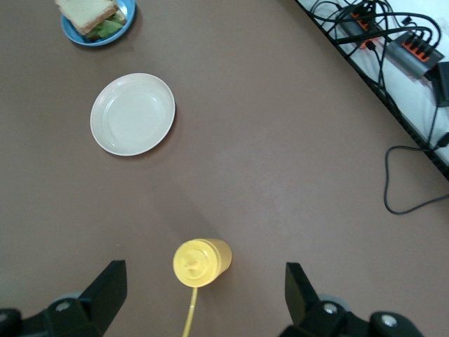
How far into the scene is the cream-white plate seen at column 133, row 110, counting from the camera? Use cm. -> About 62.2 centimetres
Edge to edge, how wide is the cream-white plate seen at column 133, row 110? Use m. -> About 0.195 metres
